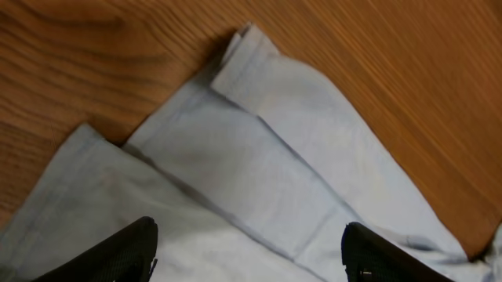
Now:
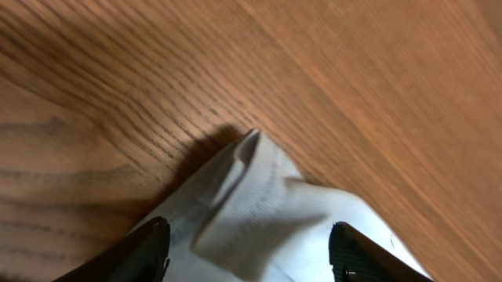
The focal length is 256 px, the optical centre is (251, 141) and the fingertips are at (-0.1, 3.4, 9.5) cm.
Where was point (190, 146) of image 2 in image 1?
[207, 43]
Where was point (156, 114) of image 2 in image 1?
[181, 18]
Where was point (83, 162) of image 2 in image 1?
[138, 50]
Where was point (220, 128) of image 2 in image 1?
[226, 30]
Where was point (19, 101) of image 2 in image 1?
[95, 5]
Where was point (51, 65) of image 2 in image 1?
out of view
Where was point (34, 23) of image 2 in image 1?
out of view
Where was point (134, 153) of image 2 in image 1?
[169, 45]
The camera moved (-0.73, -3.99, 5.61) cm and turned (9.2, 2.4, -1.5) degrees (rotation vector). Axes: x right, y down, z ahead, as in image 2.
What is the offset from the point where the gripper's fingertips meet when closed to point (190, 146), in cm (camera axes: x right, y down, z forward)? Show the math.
Same point in image 1: (207, 43)
Lens distortion: small
Corrected for the turn = (207, 43) rotated by (-9.2, -2.4, 1.5) degrees = (200, 86)
Parallax in y = 86 - 146 = -60 px
Pixels from centre = 86 - 141 = -55 px
Depth = (focal length · move down - pixels from centre · move ahead) / parallax = (256 · (-3.99) - (-55) · 5.61) / (-60) = (-1021.44 - (-308.55)) / (-60) = -712.89 / (-60) = 11.9 cm
Right of the camera = (x - centre x) · depth / focal length = (190 - 251) · 11.9 / 256 = -2.8 cm
Down from the camera = (y - centre y) · depth / focal length = (146 - 141) · 11.9 / 256 = 0.2 cm
From the fingertips = (right, down, depth) - fingertips = (-2.8, 0.2, 11.9) - (-0.1, 3.4, 9.5) = (-2.7, -3.2, 2.4) cm
Between the fingers? no
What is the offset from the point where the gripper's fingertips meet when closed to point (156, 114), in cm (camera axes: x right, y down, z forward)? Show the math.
Same point in image 1: (181, 18)
Lens distortion: small
Corrected for the turn = (181, 18) rotated by (-9.2, -2.4, 1.5) degrees = (177, 62)
Parallax in y = 62 - 114 = -52 px
Pixels from centre = 62 - 141 = -79 px
Depth = (focal length · move down - pixels from centre · move ahead) / parallax = (256 · (-3.99) - (-79) · 5.61) / (-52) = (-1021.44 - (-443.19)) / (-52) = -578.25 / (-52) = 11.1 cm
Right of the camera = (x - centre x) · depth / focal length = (156 - 251) · 11.1 / 256 = -4.1 cm
Down from the camera = (y - centre y) · depth / focal length = (114 - 141) · 11.1 / 256 = -1.2 cm
From the fingertips = (right, down, depth) - fingertips = (-4.1, -1.2, 11.1) - (-0.1, 3.4, 9.5) = (-4.0, -4.6, 1.6) cm
Between the fingers? no
